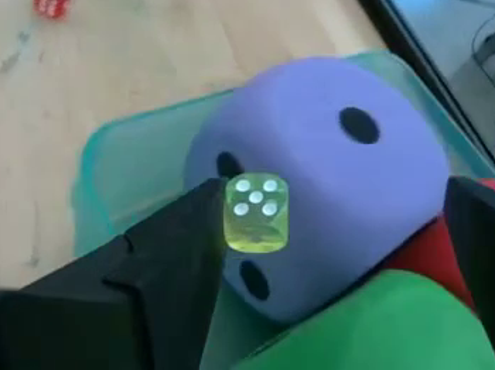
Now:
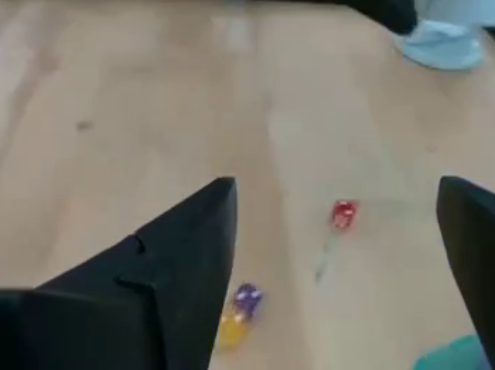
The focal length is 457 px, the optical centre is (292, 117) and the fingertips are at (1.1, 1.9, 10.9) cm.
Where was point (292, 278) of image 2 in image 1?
out of view
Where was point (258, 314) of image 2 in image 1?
out of view
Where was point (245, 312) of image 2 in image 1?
out of view
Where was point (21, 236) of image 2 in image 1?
out of view
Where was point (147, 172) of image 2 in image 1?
out of view
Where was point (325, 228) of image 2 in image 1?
[27, 13]
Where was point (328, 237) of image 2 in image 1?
[29, 25]
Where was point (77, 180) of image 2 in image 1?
out of view
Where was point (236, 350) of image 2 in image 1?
out of view
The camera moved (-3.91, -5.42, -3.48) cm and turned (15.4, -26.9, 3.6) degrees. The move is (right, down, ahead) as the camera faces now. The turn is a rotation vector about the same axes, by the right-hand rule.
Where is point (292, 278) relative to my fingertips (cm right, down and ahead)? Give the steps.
Match in image 1: out of view, so can't triangulate
Depth by eye ≈ 27.4 cm
Right of the camera = (x - centre x) · depth / focal length = (292 - 292) · 27.4 / 457 = 0.0 cm
Down from the camera = (y - centre y) · depth / focal length = (278 - 117) · 27.4 / 457 = 9.7 cm
From the fingertips = (right, down, depth) - fingertips = (0.0, 9.7, 27.4) - (1.1, 1.9, 10.9) = (-1.1, 7.8, 16.5) cm
Between the fingers? no
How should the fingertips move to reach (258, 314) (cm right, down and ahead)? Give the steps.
Match in image 1: out of view, so can't triangulate
Depth by eye ≈ 25.4 cm
Right of the camera ≈ -1.9 cm
Down from the camera ≈ 11.1 cm
From the fingertips = (right, down, depth) - fingertips = (-1.9, 11.1, 25.4) - (1.1, 1.9, 10.9) = (-3.0, 9.2, 14.5) cm
Between the fingers? no
